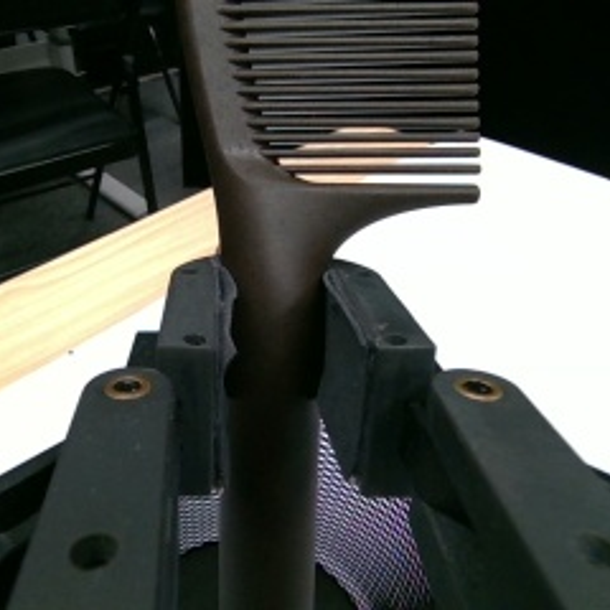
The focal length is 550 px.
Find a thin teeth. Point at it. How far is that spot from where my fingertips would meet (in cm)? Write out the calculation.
Where the fingertips would meet: at (281, 341), depth ≈ 11.4 cm
Thin teeth: at (346, 67), depth ≈ 10.0 cm
Forward = object depth - fingertip depth = 10.0 - 11.4 = -1.4 cm
Right of the fingertips ≈ 1.1 cm
Down from the fingertips ≈ -5.1 cm
Straight-line distance = √(forward² + right² + down²) = √((-1.4)² + 1.1² + (-5.1)²) = 5.4 cm
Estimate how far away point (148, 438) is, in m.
0.065
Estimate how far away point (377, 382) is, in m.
0.080
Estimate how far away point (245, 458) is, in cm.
10.6
